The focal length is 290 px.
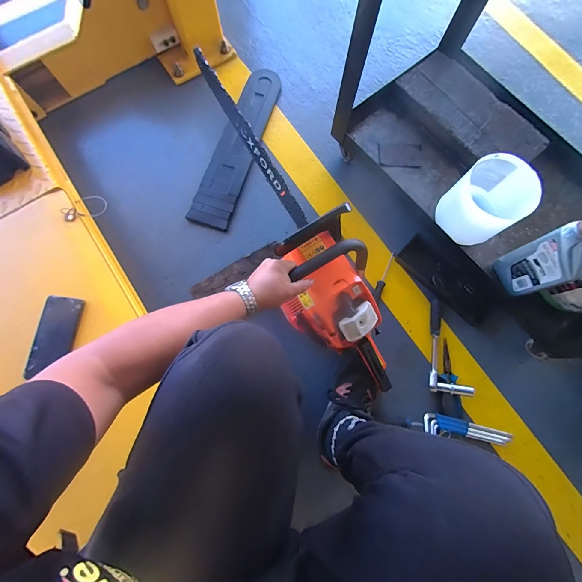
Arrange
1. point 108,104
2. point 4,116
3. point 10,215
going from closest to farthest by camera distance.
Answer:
1. point 10,215
2. point 4,116
3. point 108,104

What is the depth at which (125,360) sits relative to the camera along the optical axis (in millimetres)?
365

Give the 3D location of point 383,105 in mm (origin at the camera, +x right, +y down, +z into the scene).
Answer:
(265, -535, 849)

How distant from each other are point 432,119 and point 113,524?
104.6 centimetres

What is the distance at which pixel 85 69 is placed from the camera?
0.89m

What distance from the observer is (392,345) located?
80.2cm

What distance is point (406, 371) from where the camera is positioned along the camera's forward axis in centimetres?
77.4

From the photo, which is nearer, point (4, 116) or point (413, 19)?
point (4, 116)

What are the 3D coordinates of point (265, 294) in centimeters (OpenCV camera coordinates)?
(-4.3, 0.6, 49.9)

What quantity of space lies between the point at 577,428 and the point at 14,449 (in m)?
1.14

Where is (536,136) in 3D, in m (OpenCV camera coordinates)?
(0.661, -0.417, 0.794)

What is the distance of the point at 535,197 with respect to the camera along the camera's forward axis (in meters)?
0.64

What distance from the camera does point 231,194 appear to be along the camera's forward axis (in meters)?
0.87

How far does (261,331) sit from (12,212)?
71.8 centimetres

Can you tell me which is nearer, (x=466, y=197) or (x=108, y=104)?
(x=466, y=197)

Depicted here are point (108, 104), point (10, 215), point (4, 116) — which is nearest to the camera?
point (10, 215)

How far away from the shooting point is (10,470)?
22.1 cm

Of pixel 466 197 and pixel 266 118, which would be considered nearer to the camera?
pixel 466 197

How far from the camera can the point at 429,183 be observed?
2.664 ft

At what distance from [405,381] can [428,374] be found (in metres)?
0.06

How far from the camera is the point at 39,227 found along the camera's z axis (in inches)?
25.57

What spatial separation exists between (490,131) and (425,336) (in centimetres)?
58.0

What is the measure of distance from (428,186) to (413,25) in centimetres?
64.3
